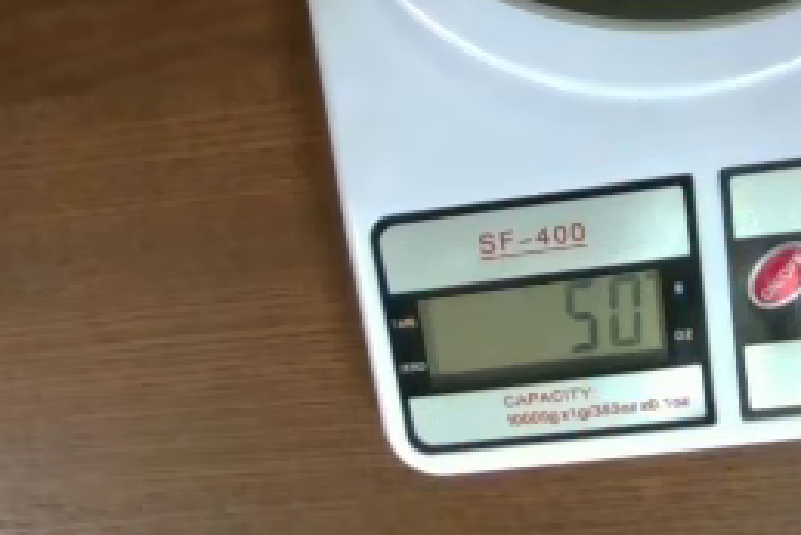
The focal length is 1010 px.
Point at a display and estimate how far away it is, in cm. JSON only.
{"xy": [573, 320], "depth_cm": 21.8}
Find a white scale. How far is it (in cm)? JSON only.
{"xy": [725, 239], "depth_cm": 20.9}
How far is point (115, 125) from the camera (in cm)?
24.5
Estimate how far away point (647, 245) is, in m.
0.211
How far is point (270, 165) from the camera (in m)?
0.241
